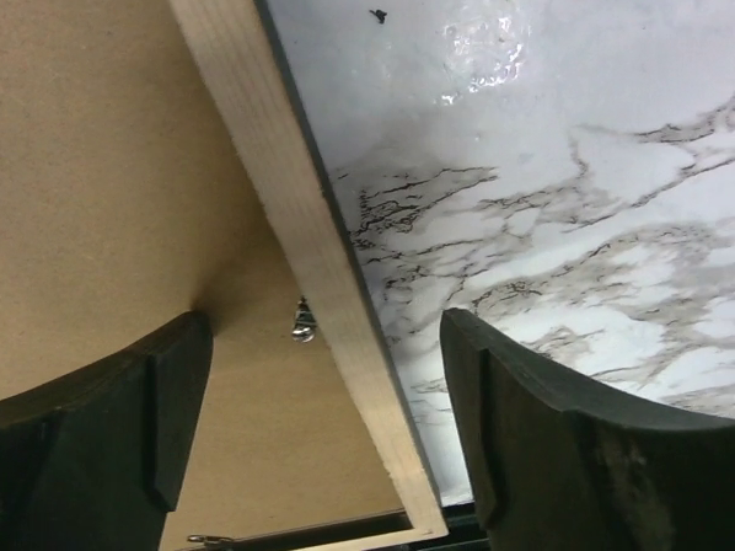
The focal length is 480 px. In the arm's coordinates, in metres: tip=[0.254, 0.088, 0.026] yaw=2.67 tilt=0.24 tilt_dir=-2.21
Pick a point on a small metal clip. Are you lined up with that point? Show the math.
Small metal clip: pixel (305, 329)
Spot straight below the gripper: (325, 322)
Offset right in the picture ~ -0.006 m
Offset up in the picture ~ -0.008 m
Picture right, in the arm's axes = (cos(yaw), sin(yaw)) = (cos(2.67), sin(2.67)) = (-0.891, 0.454)
Picture up, in the arm's axes = (-sin(yaw), cos(yaw)) = (-0.454, -0.891)
Move = offset right * picture right + offset up * picture up = -0.006 * (-0.891, 0.454) + (-0.008) * (-0.454, -0.891) = (0.009, 0.004) m
New position = tip + move = (0.254, 0.088) + (0.009, 0.004) = (0.263, 0.092) m
Length of the move = sqrt(0.009**2 + 0.004**2) = 0.010 m
Lined up (within 0.02 m)? 0.010 < 0.02, so yes
